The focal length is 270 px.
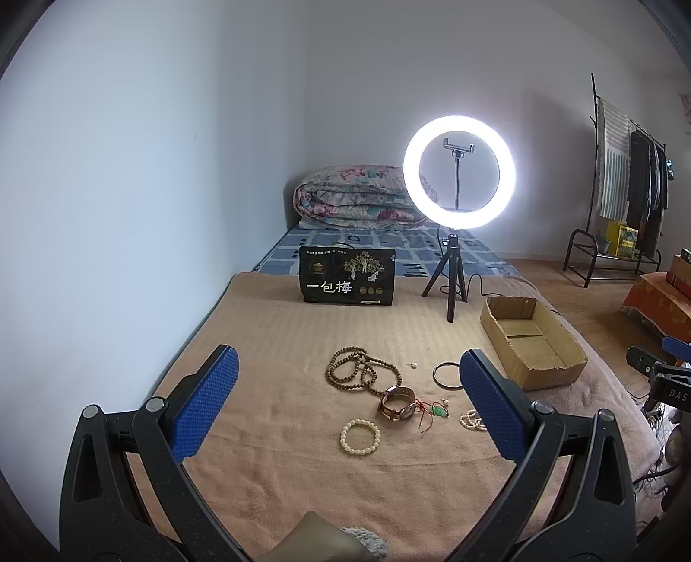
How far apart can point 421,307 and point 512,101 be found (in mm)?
1874

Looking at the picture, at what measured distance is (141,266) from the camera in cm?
37.3

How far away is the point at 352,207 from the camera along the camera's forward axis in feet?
4.404

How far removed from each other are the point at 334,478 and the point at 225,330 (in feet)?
1.325

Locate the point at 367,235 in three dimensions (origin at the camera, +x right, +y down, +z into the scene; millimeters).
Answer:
(102, -178, 1273)

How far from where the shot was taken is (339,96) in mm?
1482

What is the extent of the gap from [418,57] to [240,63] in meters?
1.371

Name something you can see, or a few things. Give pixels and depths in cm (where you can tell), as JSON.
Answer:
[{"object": "green pendant", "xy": [434, 411], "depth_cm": 36.5}, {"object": "black printed bag", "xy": [348, 281], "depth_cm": 65.9}, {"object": "watch", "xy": [398, 403], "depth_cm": 38.7}, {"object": "folded quilt", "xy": [359, 199], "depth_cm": 132.5}, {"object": "tripod", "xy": [454, 281], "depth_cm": 60.9}, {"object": "dark bangle", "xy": [447, 376]}]

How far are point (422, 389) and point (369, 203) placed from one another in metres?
1.077

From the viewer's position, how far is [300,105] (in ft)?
4.606

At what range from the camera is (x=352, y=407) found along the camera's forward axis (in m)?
0.383

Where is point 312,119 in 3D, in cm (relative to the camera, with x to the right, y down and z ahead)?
(-22.4, -101.4, 155.4)

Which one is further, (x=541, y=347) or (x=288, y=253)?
(x=288, y=253)

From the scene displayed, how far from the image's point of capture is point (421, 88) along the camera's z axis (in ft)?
4.700

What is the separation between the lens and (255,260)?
0.953m

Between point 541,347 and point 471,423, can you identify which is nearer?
point 471,423

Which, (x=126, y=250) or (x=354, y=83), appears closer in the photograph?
(x=126, y=250)

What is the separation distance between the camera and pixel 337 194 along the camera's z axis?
4.292ft
